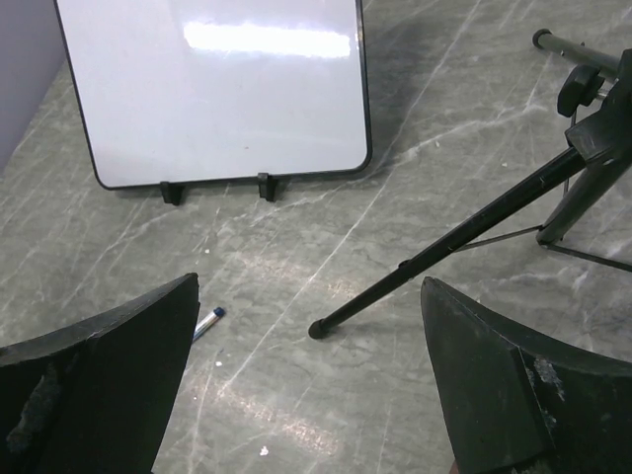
Does the stand leg seen at column 444, row 252 sit on the left-hand side of the gripper in this picture? Yes or no?
No.
How much more forward travel do the fingers need to be level with the stand leg seen at column 444, row 252, in millimetres? Digits only.
79
